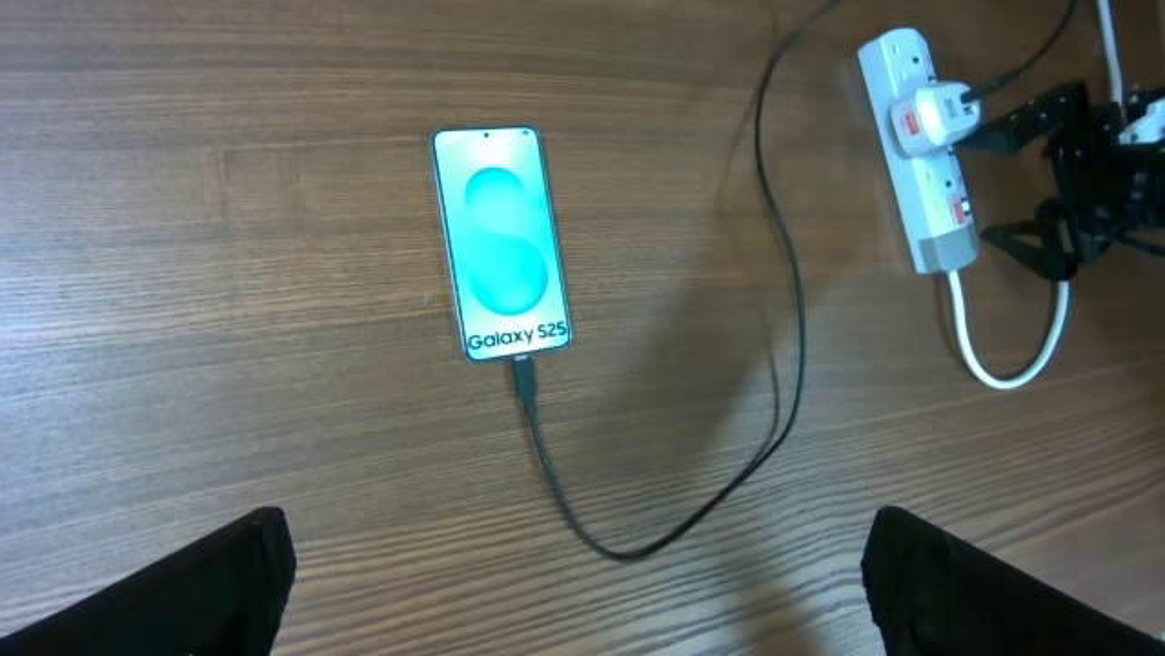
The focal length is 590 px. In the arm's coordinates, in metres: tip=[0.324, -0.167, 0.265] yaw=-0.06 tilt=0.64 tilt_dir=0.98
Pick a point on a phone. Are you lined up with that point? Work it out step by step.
Phone: pixel (486, 157)
Where the gripper would land if it went straight down: (417, 423)
Gap right in the image ≈ 0.037 m
Gap up in the image ≈ 0.167 m
Image right, in the arm's axes = (cos(yaw), sin(yaw)) = (cos(-0.06), sin(-0.06)) = (0.998, -0.060)
Image up, in the arm's axes = (-sin(yaw), cos(yaw)) = (0.060, 0.998)
Move = gap right × image right + gap up × image up = 0.037 × (0.998, -0.060) + 0.167 × (0.060, 0.998) = (0.047, 0.164) m
New position = tip + move = (0.324, -0.167) + (0.047, 0.164) = (0.371, -0.003) m
Length of the move = √(0.047² + 0.164²) = 0.171 m
Lined up (within 0.02 m)? 0.171 ≥ 0.02, so no
